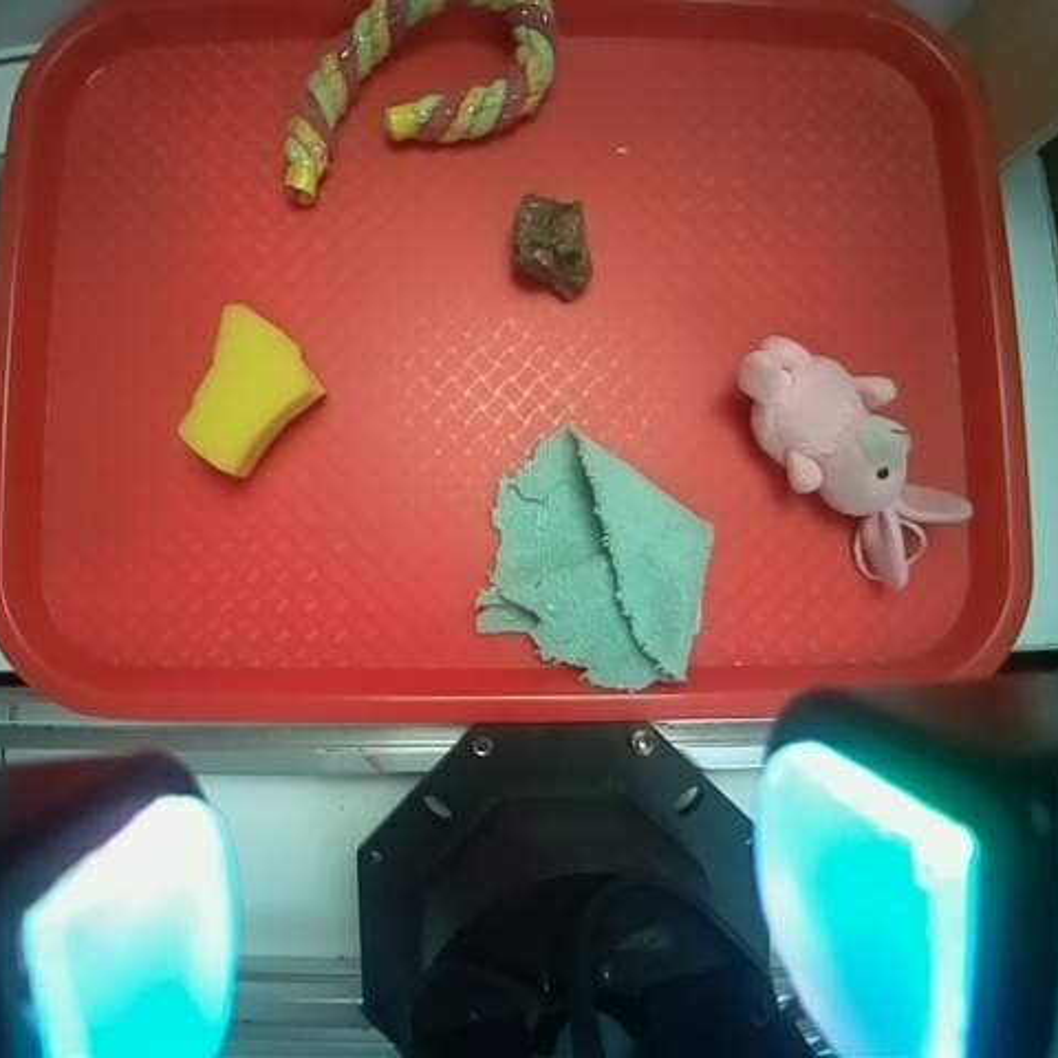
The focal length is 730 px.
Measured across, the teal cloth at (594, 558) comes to 9.2 centimetres.
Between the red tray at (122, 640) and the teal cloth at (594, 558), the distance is 19.7 centimetres.
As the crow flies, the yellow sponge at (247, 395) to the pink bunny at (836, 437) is 22.6 centimetres.
